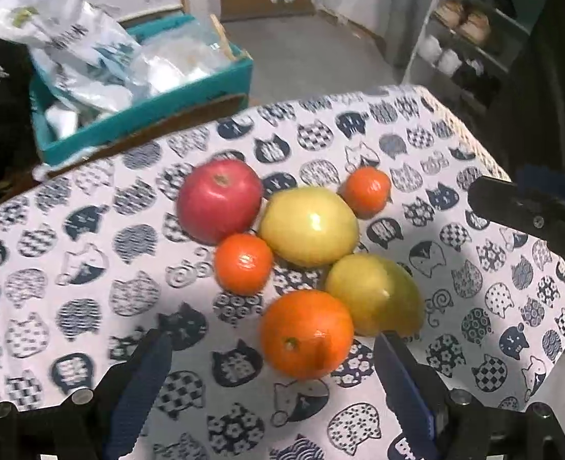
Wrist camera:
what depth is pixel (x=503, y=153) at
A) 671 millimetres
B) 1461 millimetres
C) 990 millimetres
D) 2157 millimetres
A

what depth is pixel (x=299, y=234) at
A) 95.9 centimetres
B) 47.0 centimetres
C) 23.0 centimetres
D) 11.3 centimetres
C

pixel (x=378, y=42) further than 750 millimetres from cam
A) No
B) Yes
B

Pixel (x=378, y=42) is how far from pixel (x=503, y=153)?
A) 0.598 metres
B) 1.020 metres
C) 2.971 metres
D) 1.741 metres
B

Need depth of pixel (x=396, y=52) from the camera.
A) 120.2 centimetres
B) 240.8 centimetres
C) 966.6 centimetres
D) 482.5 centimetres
A

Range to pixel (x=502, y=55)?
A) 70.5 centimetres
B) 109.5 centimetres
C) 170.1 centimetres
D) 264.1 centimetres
A

